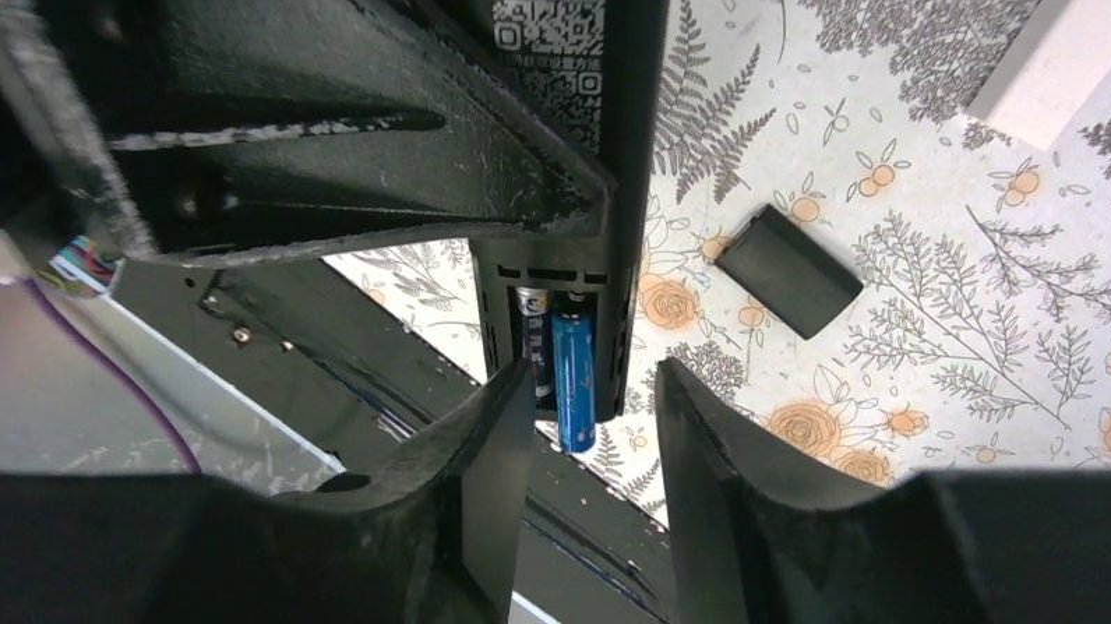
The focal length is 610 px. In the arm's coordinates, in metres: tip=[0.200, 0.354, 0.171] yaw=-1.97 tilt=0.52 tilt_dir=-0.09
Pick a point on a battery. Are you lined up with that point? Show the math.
Battery: at (572, 317)
Where the gripper would land: (596, 362)
Gap right in the image ~ -0.006 m
Gap up in the image ~ 0.014 m
Image right, in the arm's axes = (cos(yaw), sin(yaw)) = (cos(-1.97), sin(-1.97)) = (-0.389, -0.921)
Image up, in the arm's axes = (-sin(yaw), cos(yaw)) = (0.921, -0.389)
Move = gap right * image right + gap up * image up = -0.006 * (-0.389, -0.921) + 0.014 * (0.921, -0.389) = (0.015, 0.000) m
Goal = tip + move = (0.200, 0.354) + (0.015, 0.000) = (0.215, 0.354) m
Length of the move = sqrt(0.015**2 + 0.000**2) = 0.015 m
Lined up (within 0.02 m)? 0.015 < 0.02, so yes
